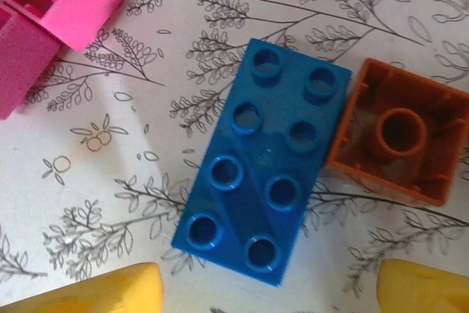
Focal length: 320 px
Cutting the photo along a vertical line between the upturned orange-brown brick located at <402, 142> and the blue eight-stud brick located at <260, 160>, which half, left or right, would the blue eight-stud brick located at <260, 160> end up in? Left.
Which direction should the upturned orange-brown brick located at <402, 142> be nudged, right or left, to bring it sideways toward the blue eight-stud brick located at <260, 160> in the picture? Left.
